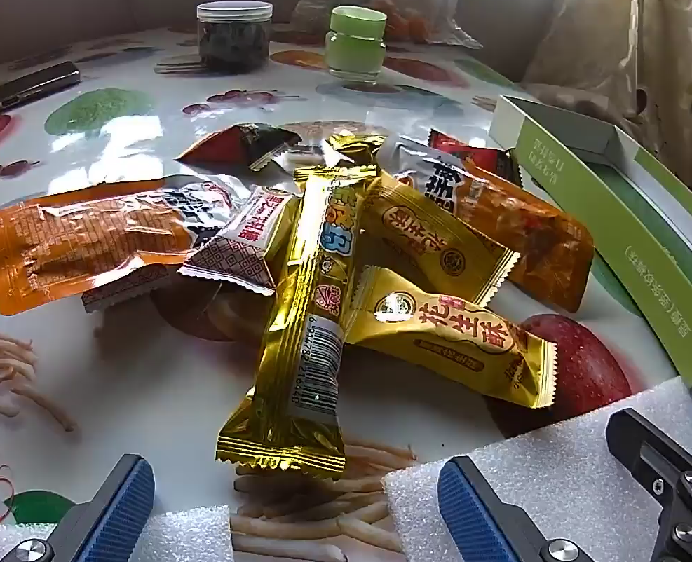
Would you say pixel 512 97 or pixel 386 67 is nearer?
pixel 512 97

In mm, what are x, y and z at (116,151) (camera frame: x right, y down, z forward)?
(-135, -84, 226)

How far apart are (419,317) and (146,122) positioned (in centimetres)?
22.7

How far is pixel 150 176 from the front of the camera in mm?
209

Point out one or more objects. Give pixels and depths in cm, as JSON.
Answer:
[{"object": "long gold bar", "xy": [302, 326], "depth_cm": 12.5}]

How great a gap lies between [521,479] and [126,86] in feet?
1.25

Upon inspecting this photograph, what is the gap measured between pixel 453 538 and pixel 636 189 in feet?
1.16

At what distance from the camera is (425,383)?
145mm

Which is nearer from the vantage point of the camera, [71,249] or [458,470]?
[458,470]

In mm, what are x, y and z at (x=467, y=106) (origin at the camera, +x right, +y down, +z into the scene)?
(113, -161, 361)

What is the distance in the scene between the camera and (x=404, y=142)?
219 mm

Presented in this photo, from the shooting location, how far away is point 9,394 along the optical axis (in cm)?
11.2

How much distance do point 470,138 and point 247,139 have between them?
17.5 cm

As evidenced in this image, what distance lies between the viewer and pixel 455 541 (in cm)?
9.5

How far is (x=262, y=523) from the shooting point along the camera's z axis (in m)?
0.10

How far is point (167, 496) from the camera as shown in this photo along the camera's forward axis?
4.04 inches

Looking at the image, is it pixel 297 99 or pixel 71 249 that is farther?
pixel 297 99

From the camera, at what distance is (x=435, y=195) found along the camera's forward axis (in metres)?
0.20
